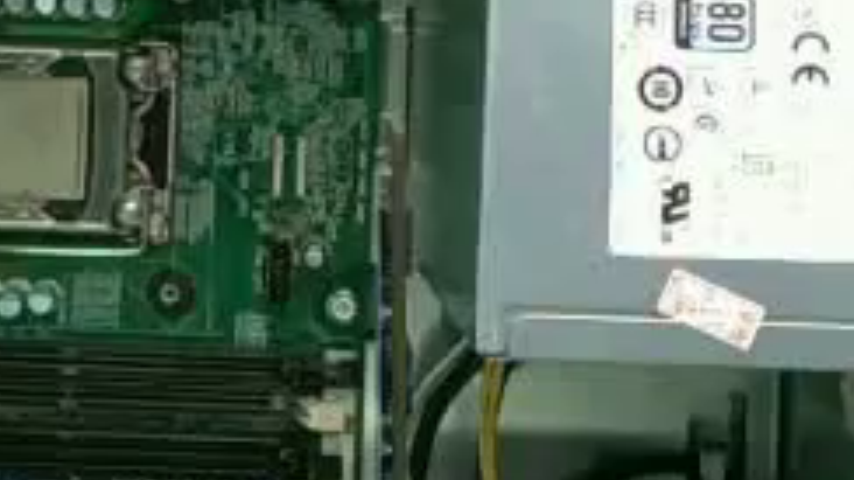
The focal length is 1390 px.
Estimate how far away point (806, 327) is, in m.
0.207
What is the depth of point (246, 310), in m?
0.347
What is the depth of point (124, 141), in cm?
34.5
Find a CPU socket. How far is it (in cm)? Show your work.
Pixel: (33, 141)
Edge pixels: (42, 50), (42, 236)
Size in pixels = 236 - 50 = 186 px
Actual size ~ 4.6 cm
Depth = focal length * actual size / size in pixels = 1390 * 4.6 / 186 = 34.4 cm
